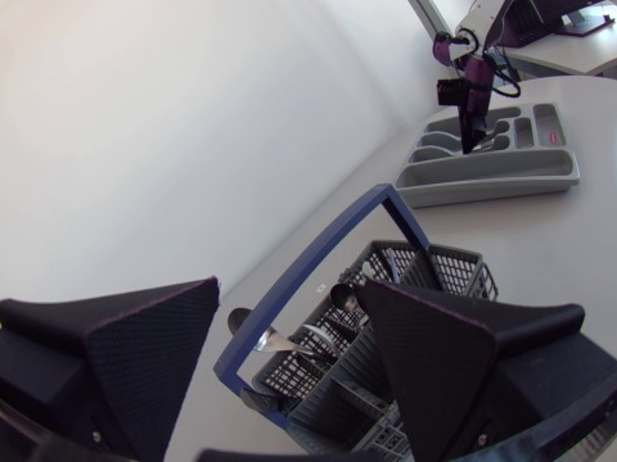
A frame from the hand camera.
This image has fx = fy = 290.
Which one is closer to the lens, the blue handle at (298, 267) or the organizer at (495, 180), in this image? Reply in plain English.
Looking at the blue handle at (298, 267) and the organizer at (495, 180), the camera sits closer to the blue handle.

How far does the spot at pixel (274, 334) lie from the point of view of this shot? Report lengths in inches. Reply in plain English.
In this image, the depth of the spot at pixel (274, 334) is roughly 11.5 in.

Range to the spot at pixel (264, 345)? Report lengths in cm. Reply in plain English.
The z-distance from the camera to the spot at pixel (264, 345) is 28.0 cm.

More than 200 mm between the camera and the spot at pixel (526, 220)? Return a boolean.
True

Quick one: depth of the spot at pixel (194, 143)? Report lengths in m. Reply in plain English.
In camera coordinates, the spot at pixel (194, 143) has a depth of 0.648 m.

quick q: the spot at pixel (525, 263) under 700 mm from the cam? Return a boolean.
True

